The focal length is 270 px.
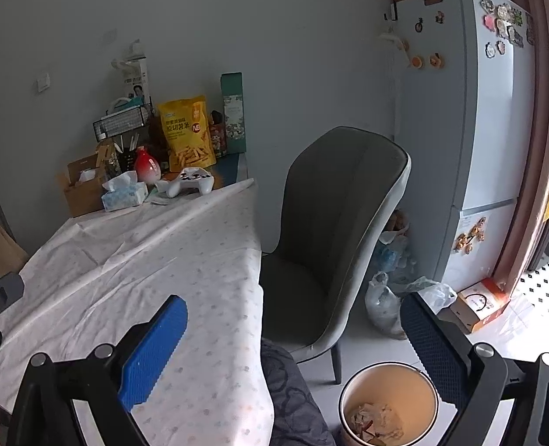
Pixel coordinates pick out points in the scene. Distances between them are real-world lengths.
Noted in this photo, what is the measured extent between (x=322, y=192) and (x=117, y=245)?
22.09 inches

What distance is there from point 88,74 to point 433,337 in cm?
147.1

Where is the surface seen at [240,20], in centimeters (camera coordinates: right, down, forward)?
(-16.2, -85.5, 90.2)

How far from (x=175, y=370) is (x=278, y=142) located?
1.05m

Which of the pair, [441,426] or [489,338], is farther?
[489,338]

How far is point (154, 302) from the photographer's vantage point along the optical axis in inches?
16.15

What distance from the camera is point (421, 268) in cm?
111.0

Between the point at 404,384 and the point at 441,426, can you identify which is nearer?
the point at 404,384

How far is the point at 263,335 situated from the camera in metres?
0.67

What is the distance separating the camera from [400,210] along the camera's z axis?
1230mm

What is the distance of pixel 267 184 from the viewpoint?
1266 millimetres

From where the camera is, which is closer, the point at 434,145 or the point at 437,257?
the point at 434,145

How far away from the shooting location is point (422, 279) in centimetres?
96.6

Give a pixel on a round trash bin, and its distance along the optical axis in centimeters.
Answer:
[388,409], 60.6 centimeters

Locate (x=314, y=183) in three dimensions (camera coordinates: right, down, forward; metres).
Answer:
(0.115, -0.115, 0.775)

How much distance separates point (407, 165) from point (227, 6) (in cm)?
101.1

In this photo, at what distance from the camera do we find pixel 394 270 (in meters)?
1.10

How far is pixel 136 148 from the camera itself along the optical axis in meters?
1.00
